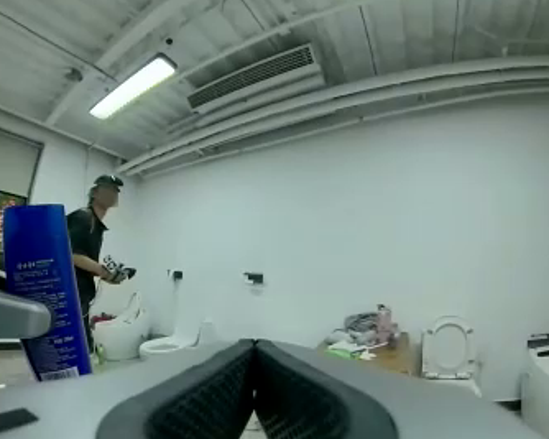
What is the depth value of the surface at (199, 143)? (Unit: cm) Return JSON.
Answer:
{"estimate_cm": 262.3}
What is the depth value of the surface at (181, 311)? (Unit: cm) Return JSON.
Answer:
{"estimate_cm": 229.7}
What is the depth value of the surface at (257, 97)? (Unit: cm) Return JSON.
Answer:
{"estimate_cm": 205.8}
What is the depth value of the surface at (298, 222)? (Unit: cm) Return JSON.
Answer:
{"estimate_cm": 228.8}
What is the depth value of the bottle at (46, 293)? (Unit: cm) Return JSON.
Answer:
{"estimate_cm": 13.9}
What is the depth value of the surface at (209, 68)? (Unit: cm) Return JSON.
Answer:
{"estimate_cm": 198.5}
